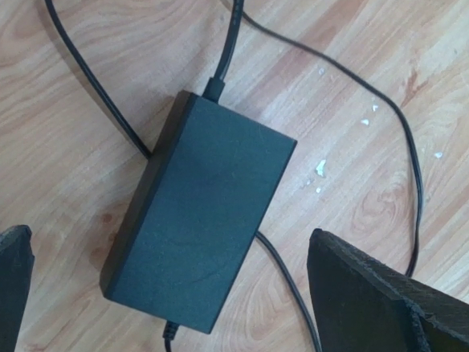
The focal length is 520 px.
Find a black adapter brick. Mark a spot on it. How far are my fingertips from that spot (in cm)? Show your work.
Where the fingertips would meet: at (169, 244), depth ≈ 14.9 cm
Black adapter brick: at (205, 190), depth ≈ 24.4 cm
Ahead = object depth - fingertip depth = 24.4 - 14.9 = 9.5 cm
Right of the fingertips ≈ 1.7 cm
Down from the fingertips ≈ -1.3 cm
Total distance = √(ahead² + right² + down²) = √(9.5² + 1.7² + (-1.3)²) = 9.7 cm
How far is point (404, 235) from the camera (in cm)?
31.7
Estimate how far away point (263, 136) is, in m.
0.243
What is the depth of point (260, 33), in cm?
28.5
